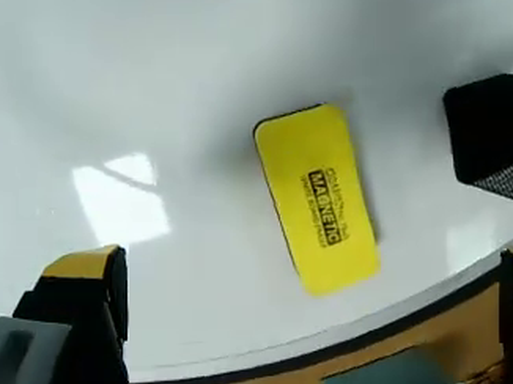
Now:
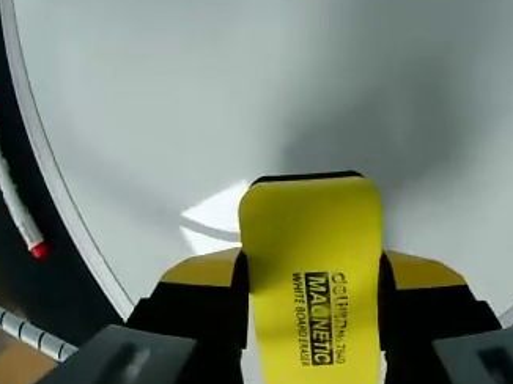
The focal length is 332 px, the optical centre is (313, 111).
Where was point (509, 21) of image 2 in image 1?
[211, 121]
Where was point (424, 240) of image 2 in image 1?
hidden
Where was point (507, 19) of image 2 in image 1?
[209, 119]
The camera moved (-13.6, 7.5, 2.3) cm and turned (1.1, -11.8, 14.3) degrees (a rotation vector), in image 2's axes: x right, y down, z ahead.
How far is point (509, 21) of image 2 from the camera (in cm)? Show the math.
In image 1: (211, 121)
Lens distortion: too large to triangulate
Estimated depth: about 17.2 cm
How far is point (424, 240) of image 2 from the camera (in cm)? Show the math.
In image 1: hidden, so can't triangulate
Estimated depth: about 16.6 cm
